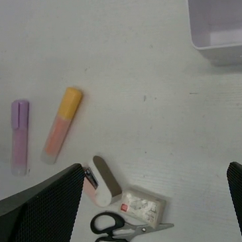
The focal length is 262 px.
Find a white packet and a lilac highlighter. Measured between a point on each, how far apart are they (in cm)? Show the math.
White packet: pixel (142, 208), depth ~ 31.6 cm
Lilac highlighter: pixel (20, 137), depth ~ 40.0 cm
Difference across the image ~ 21.1 cm
Depth difference = 40.0 - 31.6 = 8.4 cm
Straight-line distance = sqrt(difference across the image**2 + depth difference**2) = sqrt(21.1**2 + 8.4**2) = 22.7 cm
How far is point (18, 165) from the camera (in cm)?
40.8
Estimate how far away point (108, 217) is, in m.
0.348
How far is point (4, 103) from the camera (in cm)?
42.6
